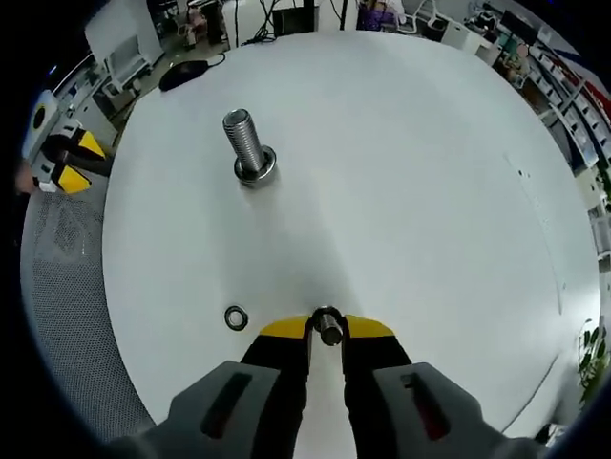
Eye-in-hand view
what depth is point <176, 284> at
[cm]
13.8 cm
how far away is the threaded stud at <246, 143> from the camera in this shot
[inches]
4.9 in
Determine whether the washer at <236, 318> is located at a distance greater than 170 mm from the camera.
no
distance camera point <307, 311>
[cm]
13.6 cm
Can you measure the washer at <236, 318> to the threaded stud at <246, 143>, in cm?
12.7 cm
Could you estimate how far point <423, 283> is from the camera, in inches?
5.6 in
